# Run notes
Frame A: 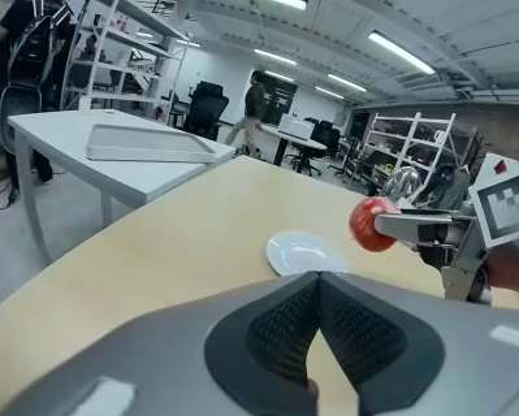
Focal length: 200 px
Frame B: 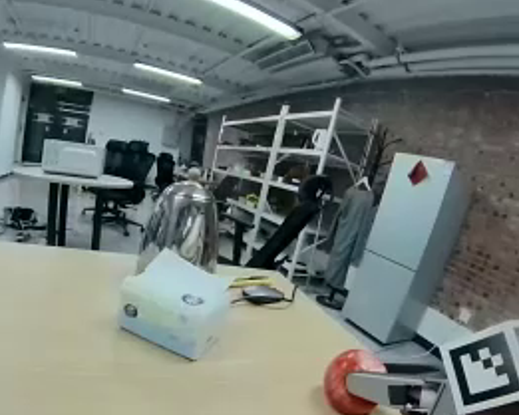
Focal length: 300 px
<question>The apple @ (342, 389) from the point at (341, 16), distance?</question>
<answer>327.1 cm</answer>
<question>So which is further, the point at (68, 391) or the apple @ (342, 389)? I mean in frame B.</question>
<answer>The apple @ (342, 389)</answer>
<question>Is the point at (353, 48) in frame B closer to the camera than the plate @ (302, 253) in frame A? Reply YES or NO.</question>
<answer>NO</answer>
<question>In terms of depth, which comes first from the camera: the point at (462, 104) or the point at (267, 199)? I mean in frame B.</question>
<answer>The point at (462, 104)</answer>
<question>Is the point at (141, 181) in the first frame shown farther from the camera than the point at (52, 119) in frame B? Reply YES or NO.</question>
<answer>NO</answer>
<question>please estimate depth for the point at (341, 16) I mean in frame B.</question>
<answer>275.3 cm</answer>
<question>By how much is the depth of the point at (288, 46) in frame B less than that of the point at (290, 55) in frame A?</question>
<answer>60.1 cm</answer>
